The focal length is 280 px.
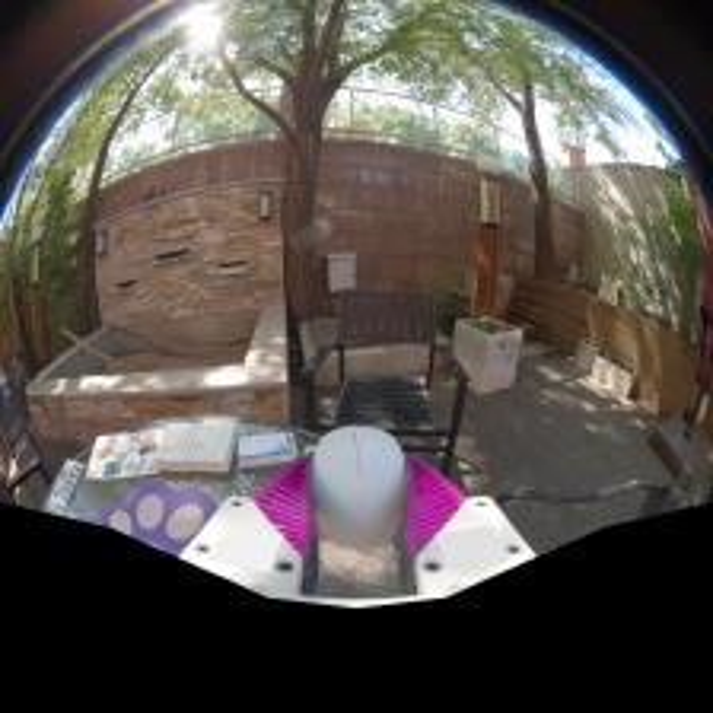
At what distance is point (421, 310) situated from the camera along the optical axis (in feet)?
4.35

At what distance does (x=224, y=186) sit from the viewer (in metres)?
2.35

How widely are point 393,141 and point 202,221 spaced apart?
2.56 metres

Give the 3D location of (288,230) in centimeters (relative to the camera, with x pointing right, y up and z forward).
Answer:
(-72.3, 131.3, 266.5)

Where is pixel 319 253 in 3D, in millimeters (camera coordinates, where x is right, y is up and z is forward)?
(-440, 1223, 3154)

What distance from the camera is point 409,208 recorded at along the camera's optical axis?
321.4cm

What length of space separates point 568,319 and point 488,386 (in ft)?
6.47

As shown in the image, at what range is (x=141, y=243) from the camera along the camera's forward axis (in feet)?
7.45

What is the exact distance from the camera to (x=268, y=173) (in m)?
2.68

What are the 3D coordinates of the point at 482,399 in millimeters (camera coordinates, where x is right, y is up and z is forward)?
(992, -347, 2033)

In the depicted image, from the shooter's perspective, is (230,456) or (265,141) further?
(265,141)

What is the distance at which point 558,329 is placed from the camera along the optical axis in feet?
9.91

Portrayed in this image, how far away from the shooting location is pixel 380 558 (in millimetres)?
285

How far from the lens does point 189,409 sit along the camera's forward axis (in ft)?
4.11

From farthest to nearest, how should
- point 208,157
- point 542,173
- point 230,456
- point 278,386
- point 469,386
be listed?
point 542,173
point 208,157
point 469,386
point 278,386
point 230,456

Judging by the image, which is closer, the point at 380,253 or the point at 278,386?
the point at 278,386

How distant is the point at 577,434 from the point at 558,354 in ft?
6.06

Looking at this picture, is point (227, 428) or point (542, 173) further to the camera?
point (542, 173)

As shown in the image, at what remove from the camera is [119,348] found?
8.536 feet

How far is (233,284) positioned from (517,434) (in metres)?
3.01

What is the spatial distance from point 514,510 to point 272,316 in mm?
2358

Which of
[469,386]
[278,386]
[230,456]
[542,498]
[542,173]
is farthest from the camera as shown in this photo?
[542,173]

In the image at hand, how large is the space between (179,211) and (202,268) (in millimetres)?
766
